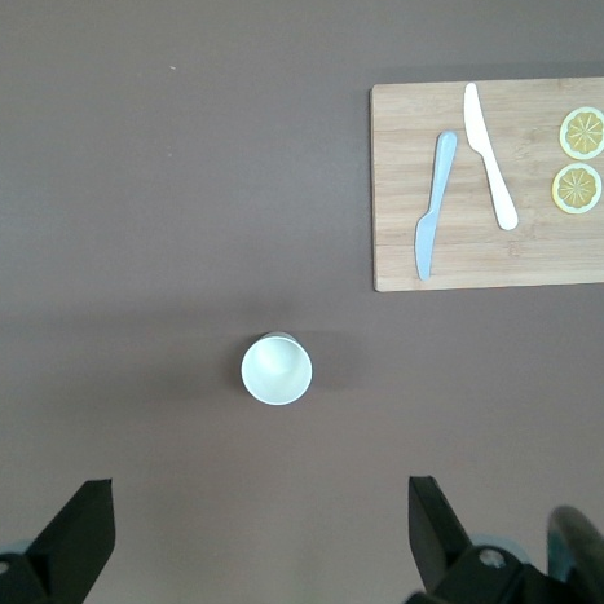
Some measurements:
> Could you estimate how far the cup is from the fingertips of the gripper?
A) 44 cm B) 27 cm
A)
